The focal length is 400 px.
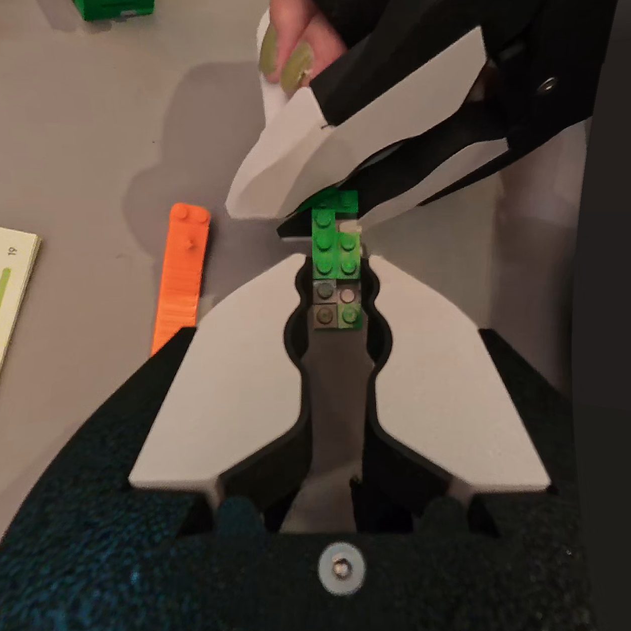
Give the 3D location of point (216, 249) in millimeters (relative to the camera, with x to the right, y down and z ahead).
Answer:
(-45, -31, 187)

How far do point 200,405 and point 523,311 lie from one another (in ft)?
0.823

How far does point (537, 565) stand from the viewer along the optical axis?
0.052 m

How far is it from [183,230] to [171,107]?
0.214 feet

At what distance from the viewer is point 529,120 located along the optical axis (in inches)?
4.86

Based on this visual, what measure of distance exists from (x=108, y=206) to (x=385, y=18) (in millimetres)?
135

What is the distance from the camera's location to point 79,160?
6.64 inches

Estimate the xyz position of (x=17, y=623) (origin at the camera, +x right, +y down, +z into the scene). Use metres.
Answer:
(-0.035, 0.036, 0.053)

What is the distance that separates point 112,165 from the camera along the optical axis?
17.3cm

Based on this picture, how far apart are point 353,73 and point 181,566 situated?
100 millimetres

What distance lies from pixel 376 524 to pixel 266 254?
0.459 feet

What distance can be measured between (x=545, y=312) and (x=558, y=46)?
0.219 m

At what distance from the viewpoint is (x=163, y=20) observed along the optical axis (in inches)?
7.57

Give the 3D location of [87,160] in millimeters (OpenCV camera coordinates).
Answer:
(-95, -65, 170)

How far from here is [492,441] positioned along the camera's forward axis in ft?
0.228

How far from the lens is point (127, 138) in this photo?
0.178 m

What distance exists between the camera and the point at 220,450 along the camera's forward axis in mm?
70

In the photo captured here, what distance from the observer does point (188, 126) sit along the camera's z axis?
190 millimetres
